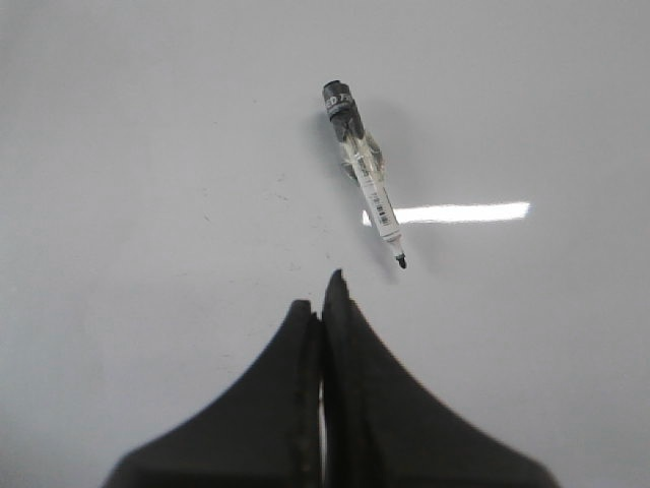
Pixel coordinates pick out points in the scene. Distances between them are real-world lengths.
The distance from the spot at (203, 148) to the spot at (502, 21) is 9.4 inches.
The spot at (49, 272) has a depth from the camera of 14.3 inches.
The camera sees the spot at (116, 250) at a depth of 14.3 inches.
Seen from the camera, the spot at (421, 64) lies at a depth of 14.5 inches.
